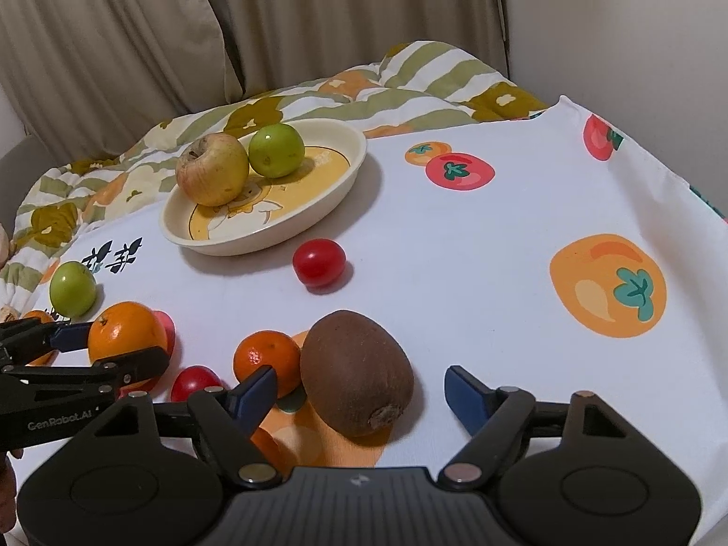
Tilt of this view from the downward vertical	44°
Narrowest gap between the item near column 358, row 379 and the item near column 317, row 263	0.060 meters
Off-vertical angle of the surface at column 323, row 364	61°
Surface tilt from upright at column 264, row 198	90°
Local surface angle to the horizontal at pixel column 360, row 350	9°
